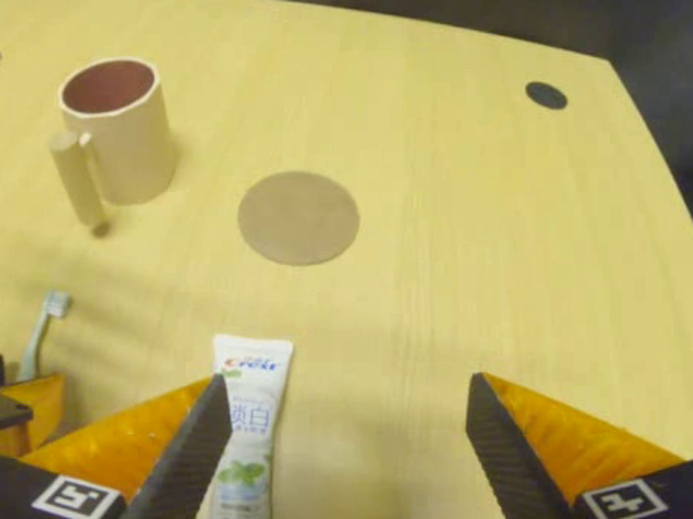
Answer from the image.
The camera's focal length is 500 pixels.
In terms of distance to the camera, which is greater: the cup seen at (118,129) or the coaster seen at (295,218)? the coaster
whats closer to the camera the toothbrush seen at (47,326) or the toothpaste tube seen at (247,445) the toothpaste tube
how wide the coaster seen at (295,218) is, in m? 0.094 m
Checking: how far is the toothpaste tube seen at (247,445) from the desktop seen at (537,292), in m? 0.237 m
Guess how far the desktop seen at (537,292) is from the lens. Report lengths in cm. 34.8 cm
